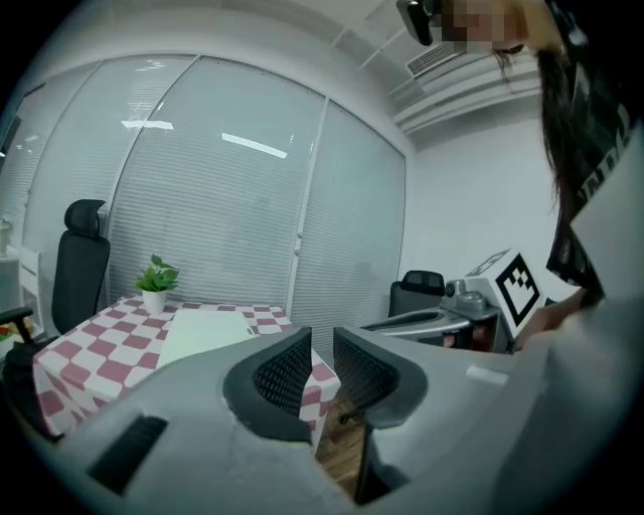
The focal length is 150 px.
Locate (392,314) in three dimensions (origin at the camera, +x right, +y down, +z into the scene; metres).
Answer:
(0.577, 0.489, 1.143)

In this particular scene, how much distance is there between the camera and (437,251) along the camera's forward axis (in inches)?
48.32

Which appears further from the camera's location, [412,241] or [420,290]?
[412,241]

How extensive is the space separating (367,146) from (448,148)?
1.12m

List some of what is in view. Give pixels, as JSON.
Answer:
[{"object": "small potted plant", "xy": [153, 282]}]

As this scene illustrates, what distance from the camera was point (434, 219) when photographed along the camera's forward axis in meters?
1.30

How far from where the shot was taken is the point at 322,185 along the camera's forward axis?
3.217 ft

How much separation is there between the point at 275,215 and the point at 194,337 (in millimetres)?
700

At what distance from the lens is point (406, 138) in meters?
1.52

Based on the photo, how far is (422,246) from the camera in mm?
1347

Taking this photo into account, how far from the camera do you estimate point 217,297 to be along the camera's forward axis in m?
0.70

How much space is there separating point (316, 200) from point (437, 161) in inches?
63.92

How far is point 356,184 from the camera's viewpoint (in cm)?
113.1

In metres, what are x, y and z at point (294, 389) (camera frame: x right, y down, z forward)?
(-0.019, 0.091, 0.081)

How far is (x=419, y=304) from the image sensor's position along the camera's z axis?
3.386 ft

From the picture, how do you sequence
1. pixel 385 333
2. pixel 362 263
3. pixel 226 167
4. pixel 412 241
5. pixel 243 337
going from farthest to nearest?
1. pixel 412 241
2. pixel 362 263
3. pixel 226 167
4. pixel 243 337
5. pixel 385 333

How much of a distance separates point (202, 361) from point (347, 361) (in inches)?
3.28

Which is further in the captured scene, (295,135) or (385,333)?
(295,135)
